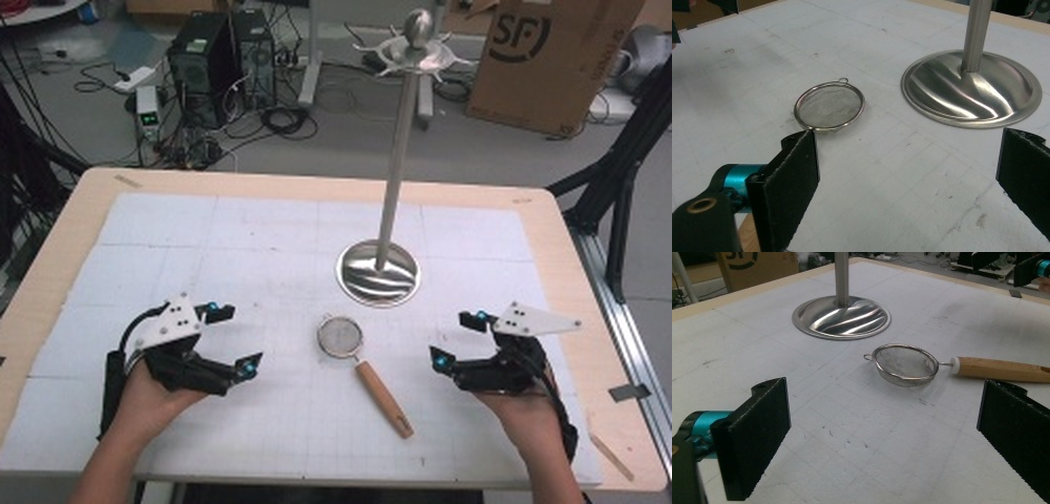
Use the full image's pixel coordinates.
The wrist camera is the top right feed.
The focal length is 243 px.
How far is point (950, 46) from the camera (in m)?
0.34
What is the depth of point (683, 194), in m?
0.20
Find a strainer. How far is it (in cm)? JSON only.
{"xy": [829, 105], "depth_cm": 26.6}
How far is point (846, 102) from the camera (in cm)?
26.6
